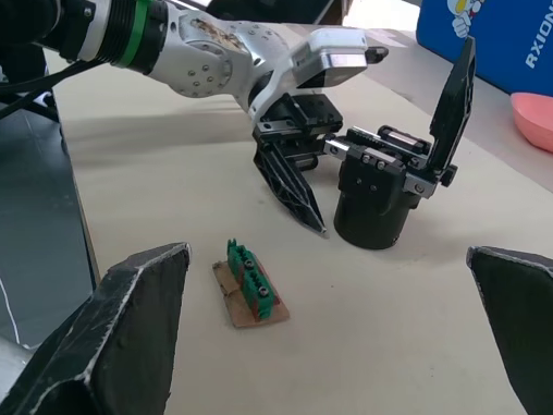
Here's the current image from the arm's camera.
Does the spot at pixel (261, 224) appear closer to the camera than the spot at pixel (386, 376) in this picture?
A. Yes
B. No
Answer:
B.
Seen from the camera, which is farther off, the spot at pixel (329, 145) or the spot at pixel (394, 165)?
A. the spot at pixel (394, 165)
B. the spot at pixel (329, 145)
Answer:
B.
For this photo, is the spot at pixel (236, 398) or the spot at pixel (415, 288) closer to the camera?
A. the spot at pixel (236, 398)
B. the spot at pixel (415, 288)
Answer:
A.
